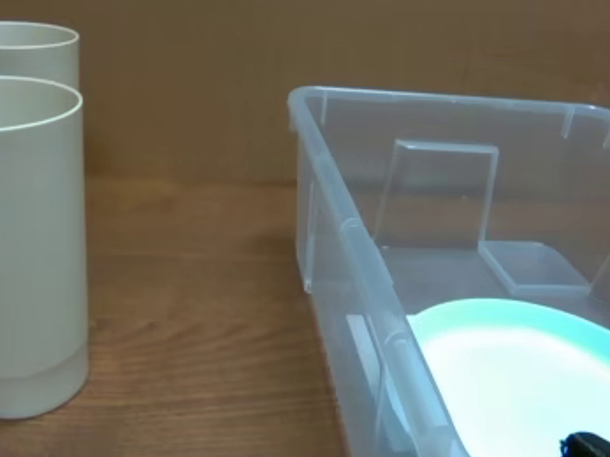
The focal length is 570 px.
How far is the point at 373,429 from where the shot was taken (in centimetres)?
24.2

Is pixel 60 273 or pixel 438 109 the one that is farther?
pixel 438 109

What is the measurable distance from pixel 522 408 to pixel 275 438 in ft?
0.462

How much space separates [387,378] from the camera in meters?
0.194

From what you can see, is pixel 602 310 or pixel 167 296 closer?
pixel 167 296

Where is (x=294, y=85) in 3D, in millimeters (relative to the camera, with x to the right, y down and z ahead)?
(-11, -142, 575)

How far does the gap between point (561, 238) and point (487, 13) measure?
225 mm

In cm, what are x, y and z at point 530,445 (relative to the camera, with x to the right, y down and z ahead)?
(11.8, 11.4, 29.9)

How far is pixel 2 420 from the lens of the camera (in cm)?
29.9

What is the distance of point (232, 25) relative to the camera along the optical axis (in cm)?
54.1

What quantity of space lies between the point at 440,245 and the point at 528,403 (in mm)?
207

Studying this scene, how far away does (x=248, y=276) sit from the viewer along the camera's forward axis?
17.82 inches

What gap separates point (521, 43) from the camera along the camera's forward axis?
577 mm

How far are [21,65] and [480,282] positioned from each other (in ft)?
1.239

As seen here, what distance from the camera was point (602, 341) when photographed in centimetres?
37.3

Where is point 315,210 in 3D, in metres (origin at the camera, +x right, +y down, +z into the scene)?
(0.006, -0.011, 0.345)

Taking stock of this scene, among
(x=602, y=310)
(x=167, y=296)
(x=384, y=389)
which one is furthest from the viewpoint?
(x=602, y=310)

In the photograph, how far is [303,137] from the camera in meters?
0.357

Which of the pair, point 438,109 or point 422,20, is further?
point 422,20

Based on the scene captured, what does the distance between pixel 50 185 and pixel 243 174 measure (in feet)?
1.219

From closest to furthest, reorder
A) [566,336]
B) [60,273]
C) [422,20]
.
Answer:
[60,273] < [566,336] < [422,20]

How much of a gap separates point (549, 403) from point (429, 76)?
0.358 meters

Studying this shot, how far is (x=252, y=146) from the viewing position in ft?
1.972
